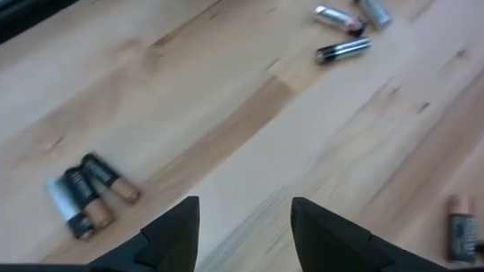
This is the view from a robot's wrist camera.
As a shutter curtain closes across the frame starting from the left, which is hidden last, the silvery battery near (333, 17) or the dark battery near (463, 222)?
the dark battery
If a crop box centered on the silvery battery near (333, 17) were slid until it was centered on the dark battery near (463, 222), would it slide right or left?
right
Cutting away the image from the bottom up, is the dark battery near (463, 222) gone before the silvery battery near (333, 17)?
yes
